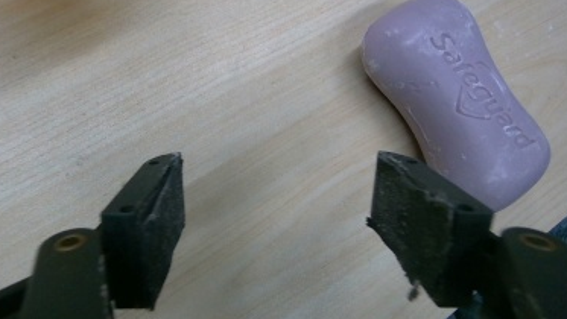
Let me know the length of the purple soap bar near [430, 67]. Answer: around 8.9cm
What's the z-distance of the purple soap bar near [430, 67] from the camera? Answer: around 13.0cm
